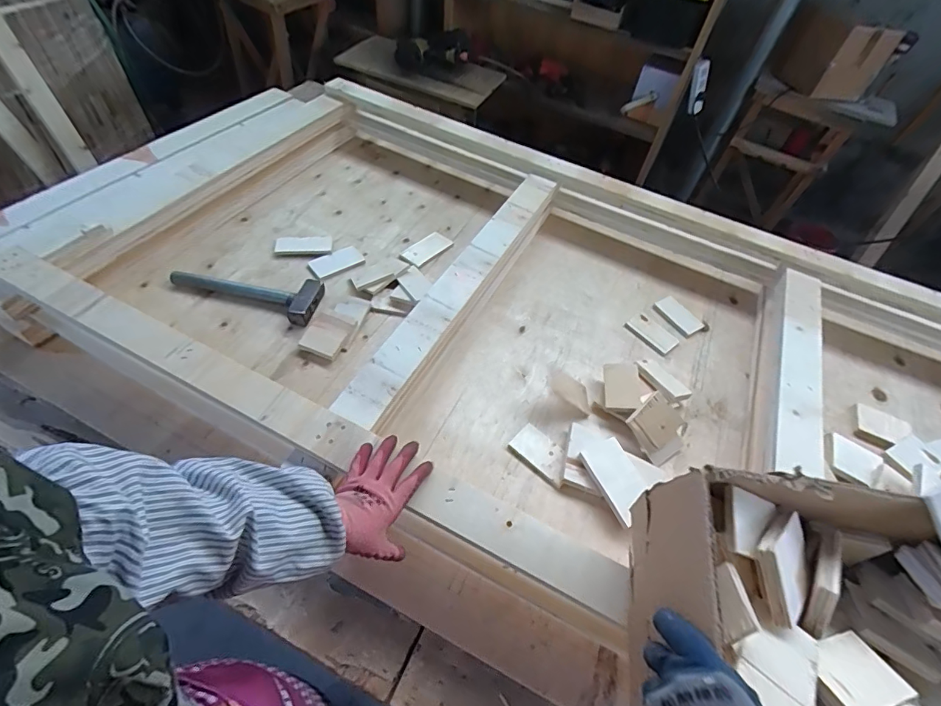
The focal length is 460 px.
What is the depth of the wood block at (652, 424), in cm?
79.0
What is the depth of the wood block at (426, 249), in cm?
111.5
